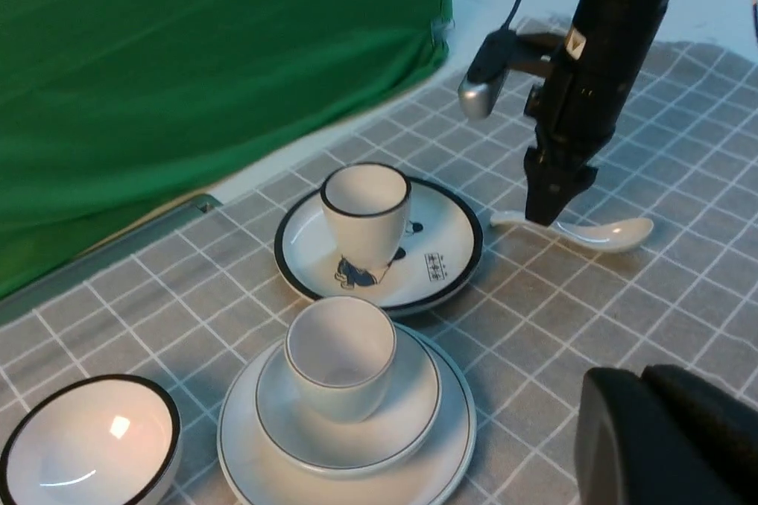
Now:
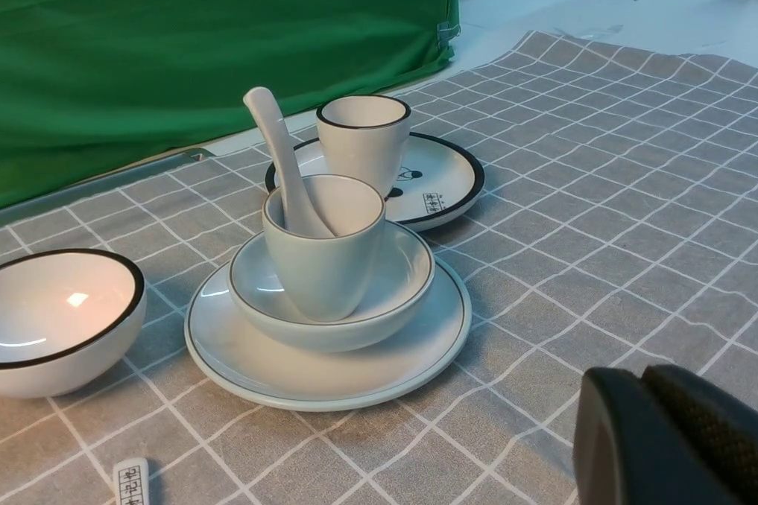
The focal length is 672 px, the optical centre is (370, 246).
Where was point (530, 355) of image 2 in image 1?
[529, 461]
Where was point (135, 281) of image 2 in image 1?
[170, 414]
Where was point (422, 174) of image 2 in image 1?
[422, 227]
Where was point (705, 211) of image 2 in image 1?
[691, 268]
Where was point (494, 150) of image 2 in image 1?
[491, 188]
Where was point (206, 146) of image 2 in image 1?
[211, 190]
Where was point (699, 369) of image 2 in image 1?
hidden
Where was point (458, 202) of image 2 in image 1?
[459, 275]
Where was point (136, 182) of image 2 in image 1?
[149, 245]
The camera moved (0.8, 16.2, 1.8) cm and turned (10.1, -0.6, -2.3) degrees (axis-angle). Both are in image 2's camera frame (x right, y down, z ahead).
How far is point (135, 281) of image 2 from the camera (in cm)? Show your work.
Match in image 1: (170, 414)
Lens distortion: small
With the camera's turn undone = (170, 414) rotated by (-10.1, 0.6, 2.3) degrees = (156, 537)
Disparity in y = 537 − 281 = 256 px
Pixels from centre = 537 − 246 = 291 px
Depth = (focal length × move down − pixels from centre × move ahead) / disparity = (672 × 16.2 − 291 × 1.8) / 256 = (10886.4 − 523.8) / 256 = 10362.6 / 256 = 40.5 cm
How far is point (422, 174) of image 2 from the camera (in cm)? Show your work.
Match in image 1: (422, 227)
Lens distortion: small
With the camera's turn undone = (422, 227) rotated by (-10.1, 0.6, 2.3) degrees = (428, 348)
Disparity in y = 348 − 174 = 174 px
Pixels from centre = 348 − 246 = 102 px
Depth = (focal length × move down − pixels from centre × move ahead) / disparity = (672 × 16.2 − 102 × 1.8) / 174 = (10886.4 − 183.6) / 174 = 10702.8 / 174 = 61.5 cm
